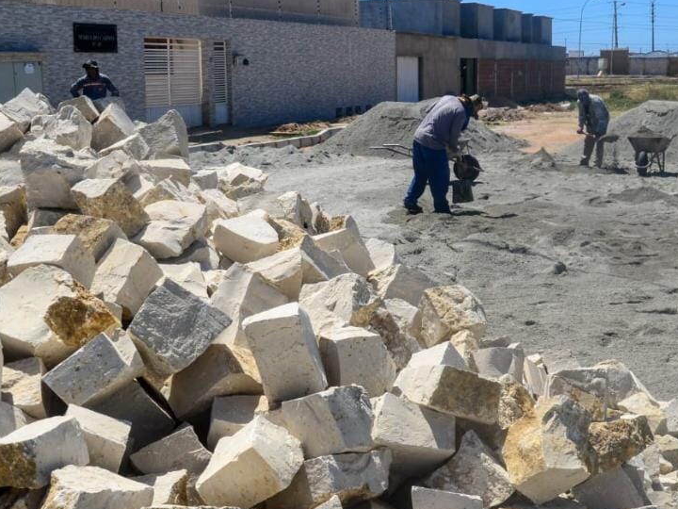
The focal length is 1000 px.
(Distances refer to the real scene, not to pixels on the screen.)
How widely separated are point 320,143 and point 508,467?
20.1 m

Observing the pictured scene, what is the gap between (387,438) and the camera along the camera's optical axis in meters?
3.08

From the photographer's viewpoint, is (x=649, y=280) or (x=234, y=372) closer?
(x=234, y=372)

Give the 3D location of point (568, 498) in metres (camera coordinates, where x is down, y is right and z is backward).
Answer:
(0.82, 0.77, -3.28)

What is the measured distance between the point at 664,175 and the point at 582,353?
34.9 feet

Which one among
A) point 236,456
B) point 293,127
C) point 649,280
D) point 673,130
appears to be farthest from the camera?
point 293,127

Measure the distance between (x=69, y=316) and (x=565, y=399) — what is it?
164 centimetres

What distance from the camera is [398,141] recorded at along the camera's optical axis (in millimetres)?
21263

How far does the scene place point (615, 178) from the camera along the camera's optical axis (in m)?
16.5

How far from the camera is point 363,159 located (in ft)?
66.9

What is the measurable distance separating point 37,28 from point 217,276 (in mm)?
20157

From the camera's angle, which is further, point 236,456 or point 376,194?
point 376,194

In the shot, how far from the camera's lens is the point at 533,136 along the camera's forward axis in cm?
2790

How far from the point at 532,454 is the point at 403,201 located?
1085 centimetres

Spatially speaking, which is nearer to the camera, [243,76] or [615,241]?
[615,241]

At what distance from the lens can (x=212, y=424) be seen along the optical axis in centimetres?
324

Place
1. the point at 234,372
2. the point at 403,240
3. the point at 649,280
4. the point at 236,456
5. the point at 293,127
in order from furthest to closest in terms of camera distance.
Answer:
the point at 293,127 > the point at 403,240 > the point at 649,280 > the point at 234,372 > the point at 236,456

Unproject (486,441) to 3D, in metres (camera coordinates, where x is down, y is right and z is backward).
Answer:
(0.65, 0.51, -3.41)

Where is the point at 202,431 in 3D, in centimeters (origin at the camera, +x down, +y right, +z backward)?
(60, -46, -339)

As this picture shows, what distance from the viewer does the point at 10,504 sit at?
9.21 ft

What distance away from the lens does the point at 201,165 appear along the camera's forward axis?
1839 centimetres

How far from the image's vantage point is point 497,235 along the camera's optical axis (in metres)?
11.6

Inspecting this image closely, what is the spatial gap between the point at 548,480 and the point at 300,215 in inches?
119
